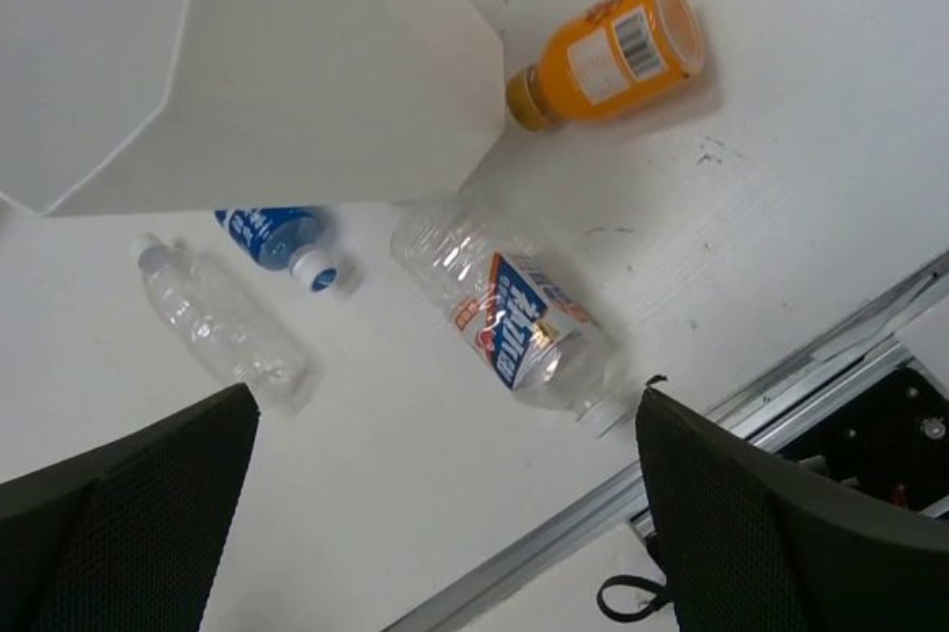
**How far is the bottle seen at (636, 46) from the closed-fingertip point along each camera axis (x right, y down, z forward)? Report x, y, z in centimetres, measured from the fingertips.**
9.6, -16.7, 19.4

